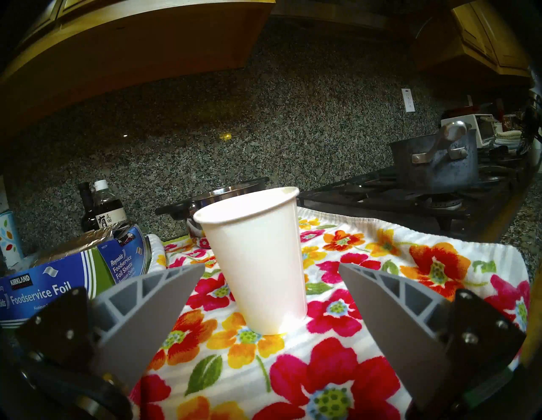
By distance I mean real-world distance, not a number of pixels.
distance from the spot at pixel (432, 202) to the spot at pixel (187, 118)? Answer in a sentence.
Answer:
From the spot at pixel (432, 202) to the spot at pixel (187, 118) it is 61.8 cm.
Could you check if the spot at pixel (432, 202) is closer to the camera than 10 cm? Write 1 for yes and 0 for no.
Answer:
0
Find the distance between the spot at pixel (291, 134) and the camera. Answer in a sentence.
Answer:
The distance from the camera to the spot at pixel (291, 134) is 68.0 cm.
